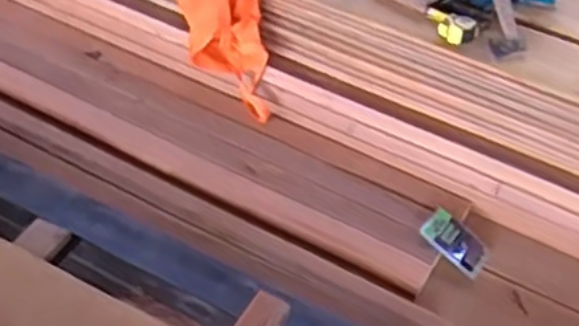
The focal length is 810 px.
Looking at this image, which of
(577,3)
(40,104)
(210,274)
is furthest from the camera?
(40,104)

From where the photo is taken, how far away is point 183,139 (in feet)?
6.843

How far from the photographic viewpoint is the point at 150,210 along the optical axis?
1783 mm

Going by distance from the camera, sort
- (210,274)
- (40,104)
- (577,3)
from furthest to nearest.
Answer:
(40,104) > (577,3) > (210,274)

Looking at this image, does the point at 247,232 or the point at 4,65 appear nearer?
the point at 247,232

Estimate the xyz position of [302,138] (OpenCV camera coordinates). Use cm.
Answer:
(3.3, -6.0, 198.2)

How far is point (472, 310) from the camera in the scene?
171.4 cm

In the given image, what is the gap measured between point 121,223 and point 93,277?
145 millimetres

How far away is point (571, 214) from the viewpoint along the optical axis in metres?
1.785

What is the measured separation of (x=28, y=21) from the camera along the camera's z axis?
2.303 metres

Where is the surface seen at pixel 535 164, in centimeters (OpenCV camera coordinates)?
(56.2, 0.4, 181.6)

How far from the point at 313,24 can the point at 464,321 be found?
800 millimetres

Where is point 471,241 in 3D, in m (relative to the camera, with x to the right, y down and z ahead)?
(0.413, 0.179, 1.812)

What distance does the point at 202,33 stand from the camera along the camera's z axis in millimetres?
1995

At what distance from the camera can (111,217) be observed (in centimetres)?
177.2

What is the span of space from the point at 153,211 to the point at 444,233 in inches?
25.65

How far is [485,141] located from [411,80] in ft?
0.733

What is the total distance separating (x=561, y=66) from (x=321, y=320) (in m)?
0.790

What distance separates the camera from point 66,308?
1.649 meters

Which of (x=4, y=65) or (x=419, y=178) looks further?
(x=4, y=65)

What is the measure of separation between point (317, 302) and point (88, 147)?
726 mm

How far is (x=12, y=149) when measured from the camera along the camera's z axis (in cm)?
208.4
